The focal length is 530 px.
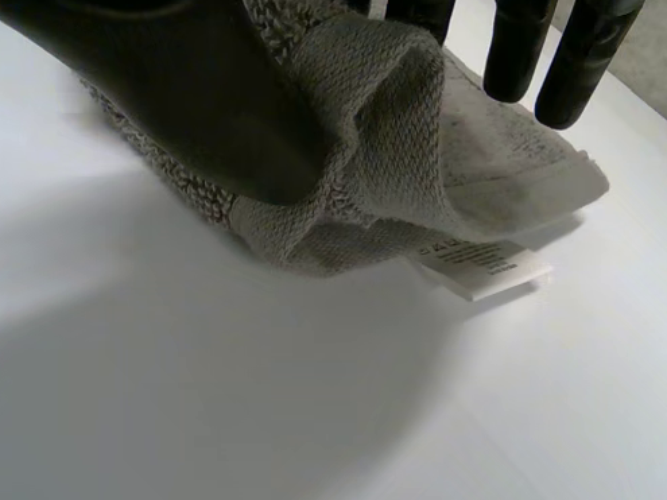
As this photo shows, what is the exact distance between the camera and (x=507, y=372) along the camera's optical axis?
15.2cm

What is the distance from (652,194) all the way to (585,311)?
17.0cm

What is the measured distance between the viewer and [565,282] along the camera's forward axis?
19.1 cm

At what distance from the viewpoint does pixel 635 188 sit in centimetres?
30.3

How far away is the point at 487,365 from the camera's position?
0.491 ft

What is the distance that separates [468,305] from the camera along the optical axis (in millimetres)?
162

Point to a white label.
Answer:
(485, 266)

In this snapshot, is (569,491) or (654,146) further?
(654,146)

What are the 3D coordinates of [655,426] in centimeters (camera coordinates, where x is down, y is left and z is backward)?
(5.5, -10.1, -16.3)

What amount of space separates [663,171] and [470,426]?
320 millimetres

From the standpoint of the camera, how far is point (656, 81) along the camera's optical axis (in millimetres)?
538

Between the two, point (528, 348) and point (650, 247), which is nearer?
point (528, 348)

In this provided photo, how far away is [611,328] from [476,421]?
81mm

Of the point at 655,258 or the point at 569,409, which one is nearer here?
the point at 569,409

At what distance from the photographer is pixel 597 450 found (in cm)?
14.5

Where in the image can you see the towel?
(371, 107)

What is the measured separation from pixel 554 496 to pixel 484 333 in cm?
4.6

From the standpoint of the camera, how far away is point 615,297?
0.654 ft

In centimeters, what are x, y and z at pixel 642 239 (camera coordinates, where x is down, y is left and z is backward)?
(-0.5, -15.0, -25.1)
